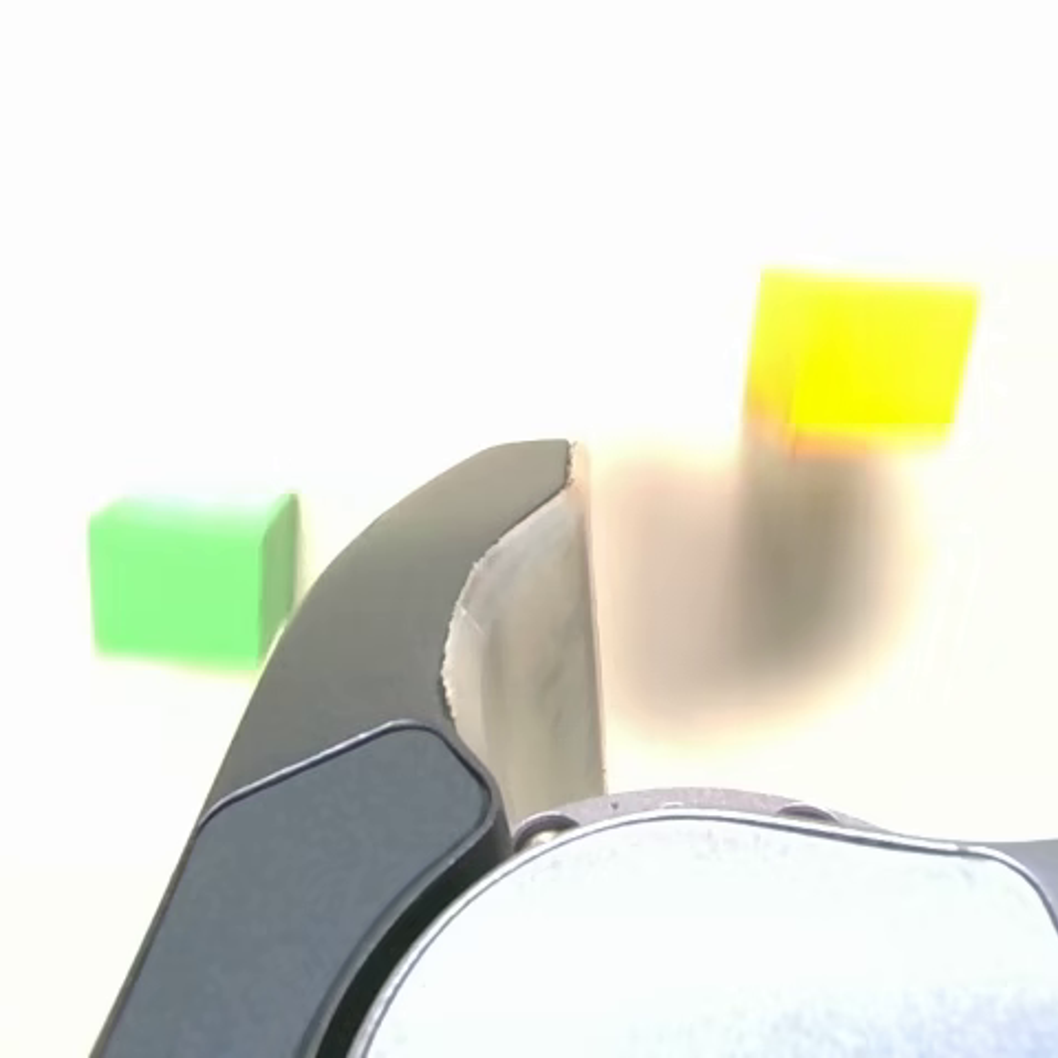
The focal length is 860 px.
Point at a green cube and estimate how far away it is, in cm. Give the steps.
Pixel: (195, 578)
Endpoints: (92, 586), (297, 581)
Size in the image = √((297 − 92)² + (586 − 581)²) = 205 px
Real size ≈ 4.8 cm
Depth = focal length × real size ÷ size in the image = 860 × 4.8 ÷ 205 = 20.1 cm
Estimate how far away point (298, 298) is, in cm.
21.8
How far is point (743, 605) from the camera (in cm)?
25.9
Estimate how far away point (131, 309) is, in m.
0.21
